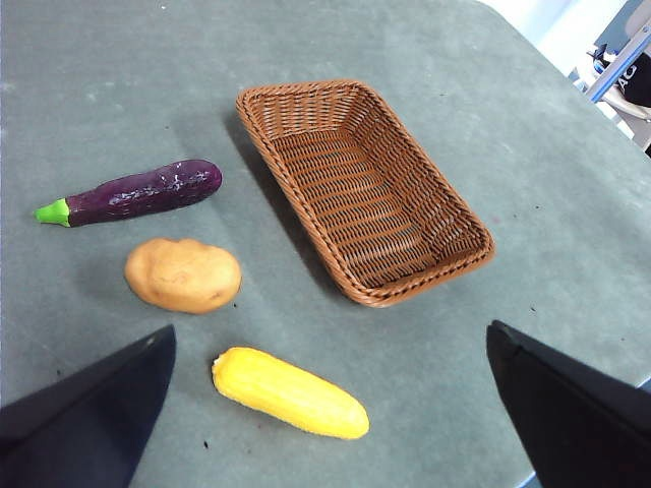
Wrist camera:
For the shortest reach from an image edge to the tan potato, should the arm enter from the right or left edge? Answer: Left.
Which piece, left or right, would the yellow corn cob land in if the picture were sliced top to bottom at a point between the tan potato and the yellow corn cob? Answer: Right.
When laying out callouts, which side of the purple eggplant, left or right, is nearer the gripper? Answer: Right.
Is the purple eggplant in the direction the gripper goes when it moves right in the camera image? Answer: No.
